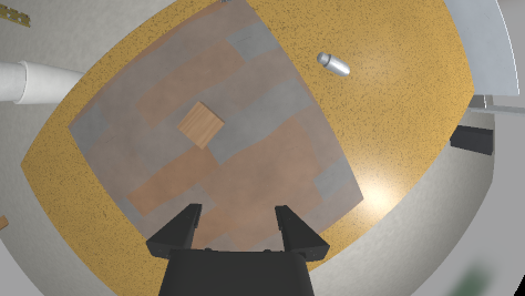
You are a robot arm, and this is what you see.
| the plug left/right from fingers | 5.0 inches to the right |
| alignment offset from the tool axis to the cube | 1.7 inches to the left, then 1.9 inches up |
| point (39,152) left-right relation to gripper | Left |
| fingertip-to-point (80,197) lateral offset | 11.2 inches to the left |
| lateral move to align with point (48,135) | 13.8 inches to the left |
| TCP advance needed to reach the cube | 3.1 inches |
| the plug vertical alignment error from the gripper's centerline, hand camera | 4.8 inches up |
